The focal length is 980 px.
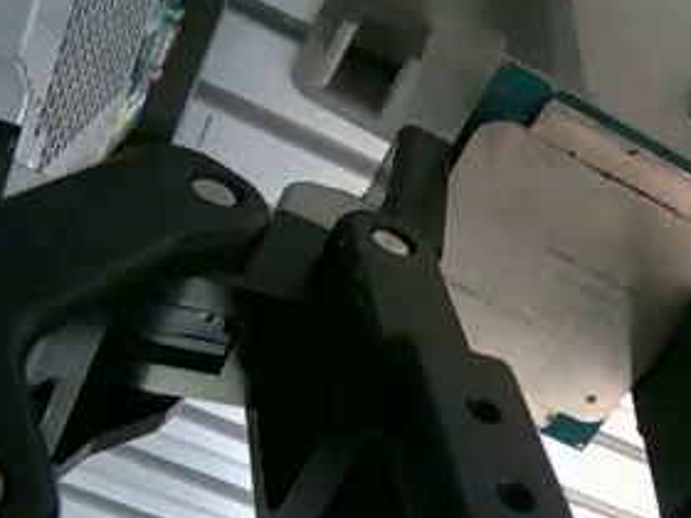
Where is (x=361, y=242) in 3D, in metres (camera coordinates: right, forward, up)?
(0.002, 0.111, 0.002)

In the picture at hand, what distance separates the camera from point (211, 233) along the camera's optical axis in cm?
10.4

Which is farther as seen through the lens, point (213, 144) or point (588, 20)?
point (213, 144)

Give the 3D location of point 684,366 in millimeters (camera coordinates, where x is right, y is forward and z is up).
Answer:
(51, 142, -16)

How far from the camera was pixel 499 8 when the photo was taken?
36.1 cm

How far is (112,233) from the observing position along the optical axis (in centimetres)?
9.7

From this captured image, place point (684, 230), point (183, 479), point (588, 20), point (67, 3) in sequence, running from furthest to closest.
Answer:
point (183, 479)
point (588, 20)
point (67, 3)
point (684, 230)

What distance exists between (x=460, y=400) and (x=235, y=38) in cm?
32.0

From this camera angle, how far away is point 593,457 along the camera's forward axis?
1.528ft

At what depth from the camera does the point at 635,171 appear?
0.14 m

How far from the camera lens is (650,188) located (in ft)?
0.45

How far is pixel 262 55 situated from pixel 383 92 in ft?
0.20

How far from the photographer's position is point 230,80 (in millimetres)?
397

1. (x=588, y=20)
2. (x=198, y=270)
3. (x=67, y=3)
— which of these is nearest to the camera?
(x=198, y=270)

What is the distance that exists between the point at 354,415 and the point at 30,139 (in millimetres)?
188

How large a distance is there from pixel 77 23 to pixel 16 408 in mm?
194

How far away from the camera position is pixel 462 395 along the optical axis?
0.09m

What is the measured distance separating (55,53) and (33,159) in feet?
0.12

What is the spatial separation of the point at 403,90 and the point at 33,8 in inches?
5.99

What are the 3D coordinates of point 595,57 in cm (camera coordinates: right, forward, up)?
(9.5, 36.4, 7.6)

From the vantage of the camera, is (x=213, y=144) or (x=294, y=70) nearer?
(x=294, y=70)

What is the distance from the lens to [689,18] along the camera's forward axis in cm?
35.1

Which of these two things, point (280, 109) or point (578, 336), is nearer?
point (578, 336)
